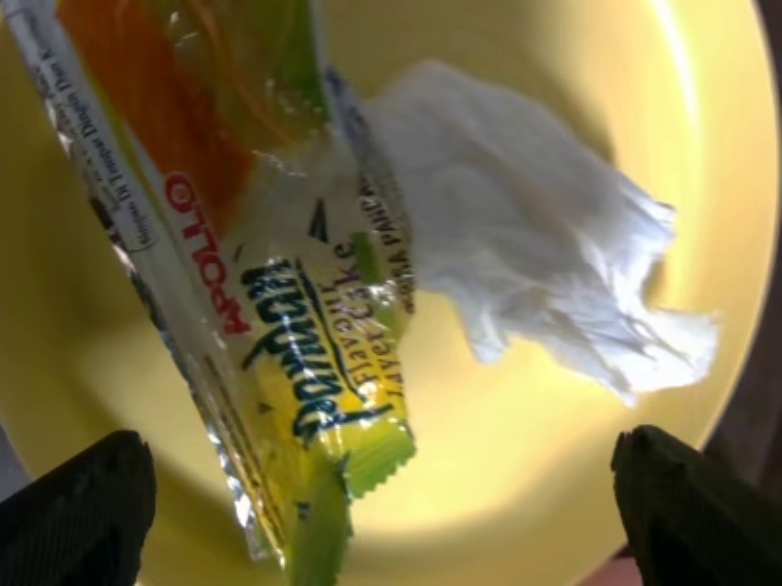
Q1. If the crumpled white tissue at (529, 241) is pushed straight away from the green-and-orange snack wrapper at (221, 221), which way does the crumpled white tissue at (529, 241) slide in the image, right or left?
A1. right

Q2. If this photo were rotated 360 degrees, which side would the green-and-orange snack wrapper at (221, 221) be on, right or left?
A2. left

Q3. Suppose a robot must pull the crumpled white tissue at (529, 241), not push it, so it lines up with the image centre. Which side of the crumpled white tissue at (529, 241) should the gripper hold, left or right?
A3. left

